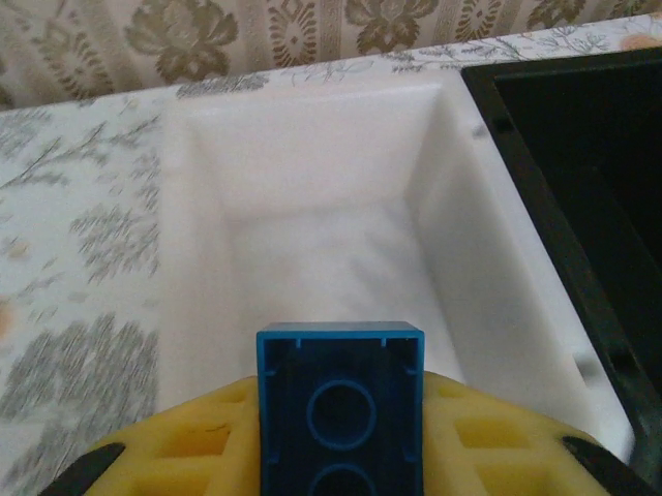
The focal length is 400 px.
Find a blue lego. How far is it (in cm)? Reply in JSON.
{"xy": [341, 384], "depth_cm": 8.0}
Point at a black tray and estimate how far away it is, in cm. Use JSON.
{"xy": [575, 123], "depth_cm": 19.9}
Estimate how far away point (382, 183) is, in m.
0.208
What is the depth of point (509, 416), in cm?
7.0
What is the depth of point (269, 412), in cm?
7.6
